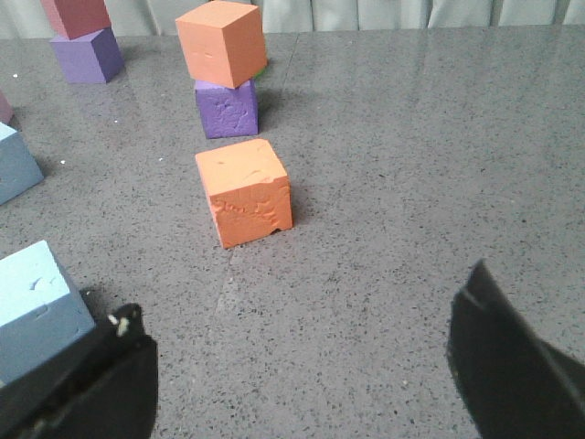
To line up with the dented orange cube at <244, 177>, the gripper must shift left.
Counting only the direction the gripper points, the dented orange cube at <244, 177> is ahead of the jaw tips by 23.7 cm.
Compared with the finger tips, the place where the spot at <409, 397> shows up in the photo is lower.
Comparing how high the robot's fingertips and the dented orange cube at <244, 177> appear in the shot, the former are lower.
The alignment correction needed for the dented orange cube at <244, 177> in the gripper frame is 4.0 cm left and 2.9 cm down.
